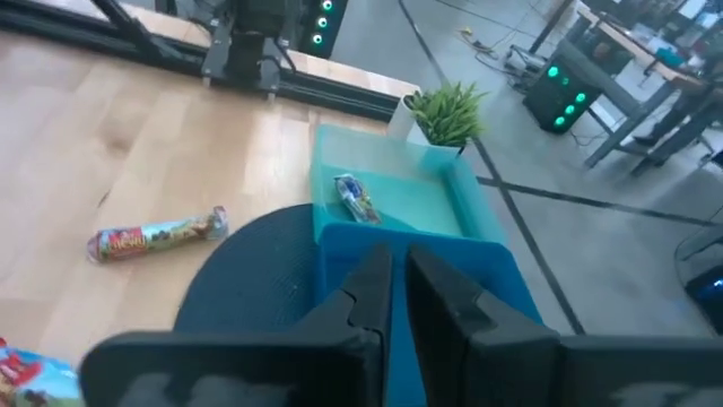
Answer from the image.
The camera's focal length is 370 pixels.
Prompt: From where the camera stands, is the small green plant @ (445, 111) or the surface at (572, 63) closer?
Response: The small green plant @ (445, 111)

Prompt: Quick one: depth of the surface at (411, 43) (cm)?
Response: Approx. 414.1 cm

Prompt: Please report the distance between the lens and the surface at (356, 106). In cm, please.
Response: Approx. 71.9 cm

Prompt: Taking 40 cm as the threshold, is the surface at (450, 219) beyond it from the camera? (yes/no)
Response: Yes

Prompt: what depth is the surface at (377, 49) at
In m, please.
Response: Approx. 3.644 m

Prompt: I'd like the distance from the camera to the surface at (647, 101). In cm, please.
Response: Approx. 323.9 cm

